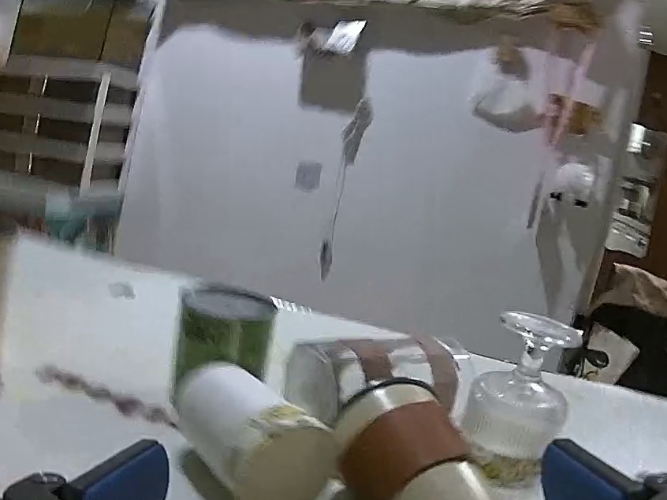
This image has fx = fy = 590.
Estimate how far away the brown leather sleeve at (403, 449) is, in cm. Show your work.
Physical size: about 6.6 cm
Endpoints: (350, 488), (448, 418)
Size in pixels = sqrt((448 - 350)^2 + (488 - 418)^2) = 120 px
Depth = focal length * physical size / size in pixels = 590 * 6.6 / 120 = 32.5 cm
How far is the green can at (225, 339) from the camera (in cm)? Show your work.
Physical size: about 6.5 cm
Endpoints: (179, 335), (270, 344)
Size in pixels = sqrt((270 - 179)^2 + (344 - 335)^2) = 91 px
Depth = focal length * physical size / size in pixels = 590 * 6.5 / 91 = 42.1 cm
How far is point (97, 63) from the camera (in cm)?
110.5
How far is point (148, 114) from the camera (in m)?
1.312
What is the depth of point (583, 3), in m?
1.054
